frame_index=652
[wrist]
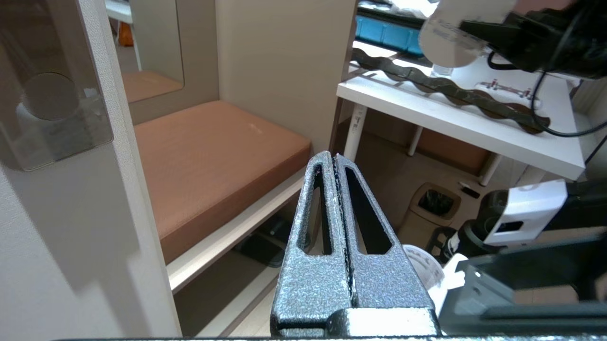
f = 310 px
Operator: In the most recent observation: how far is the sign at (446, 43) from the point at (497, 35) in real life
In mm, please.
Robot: About 59mm.
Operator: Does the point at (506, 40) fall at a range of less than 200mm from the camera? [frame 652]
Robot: No.
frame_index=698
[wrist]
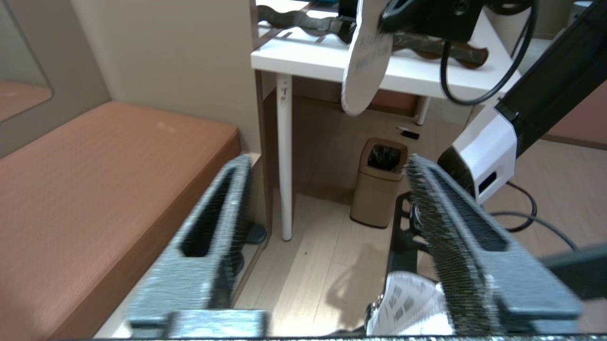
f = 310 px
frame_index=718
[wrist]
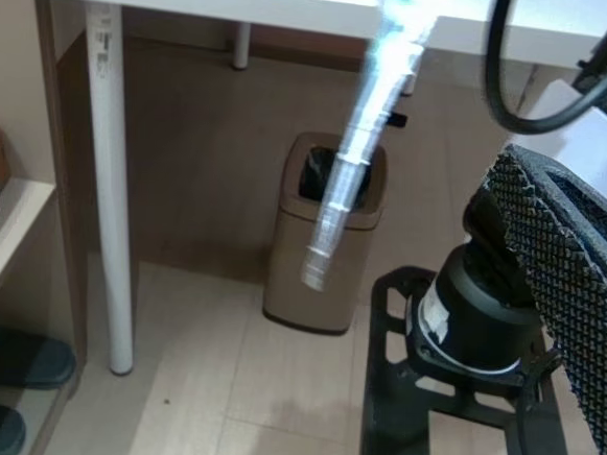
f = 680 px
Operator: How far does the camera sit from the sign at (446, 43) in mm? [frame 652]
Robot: About 413mm.
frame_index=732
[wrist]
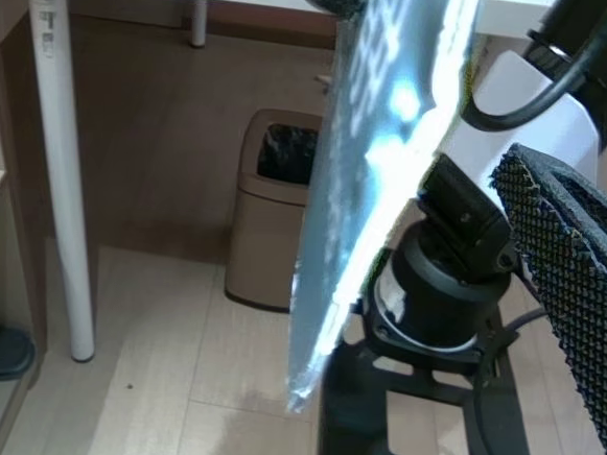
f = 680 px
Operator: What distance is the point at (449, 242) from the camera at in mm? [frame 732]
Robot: About 497mm.
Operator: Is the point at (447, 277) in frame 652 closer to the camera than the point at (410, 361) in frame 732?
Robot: Yes.
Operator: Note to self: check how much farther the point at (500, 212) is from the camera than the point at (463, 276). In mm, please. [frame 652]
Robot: About 230mm.
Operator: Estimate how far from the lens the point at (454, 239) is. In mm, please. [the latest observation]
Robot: About 490mm.
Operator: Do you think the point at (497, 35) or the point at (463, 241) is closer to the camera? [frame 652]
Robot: The point at (497, 35).
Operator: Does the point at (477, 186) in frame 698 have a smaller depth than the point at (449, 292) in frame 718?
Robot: Yes.
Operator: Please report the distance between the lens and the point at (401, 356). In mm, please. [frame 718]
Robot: About 579mm.
